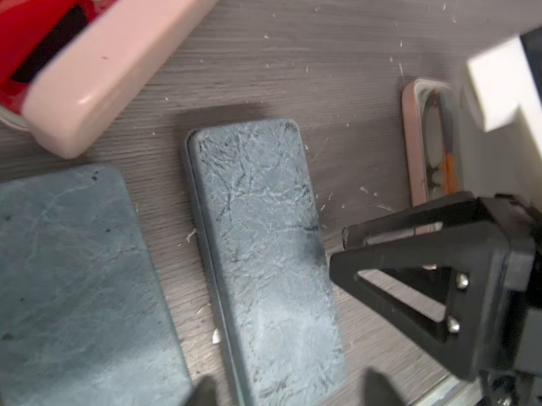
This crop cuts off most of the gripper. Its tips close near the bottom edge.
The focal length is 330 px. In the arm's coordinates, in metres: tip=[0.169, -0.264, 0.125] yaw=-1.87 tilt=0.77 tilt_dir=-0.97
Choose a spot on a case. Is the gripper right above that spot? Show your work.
Case: at (266, 271)
Where the gripper would land: (185, 322)
Offset right in the picture: about 0.034 m
Offset up in the picture: about 0.028 m
Picture right, in the arm's axes = (cos(yaw), sin(yaw)) = (cos(-1.87), sin(-1.87)) = (-0.295, -0.956)
Picture up, in the arm's axes = (-sin(yaw), cos(yaw)) = (0.956, -0.295)
Move = offset right * picture right + offset up * picture up = 0.034 * (-0.295, -0.956) + 0.028 * (0.956, -0.295) = (0.017, -0.041) m
New position = tip + move = (0.169, -0.264) + (0.017, -0.041) = (0.186, -0.305) m
Length of the move = sqrt(0.017^2 + (-0.041)^2) = 0.044 m
Lined up (within 0.02 m)? 0.044 >= 0.02, so no
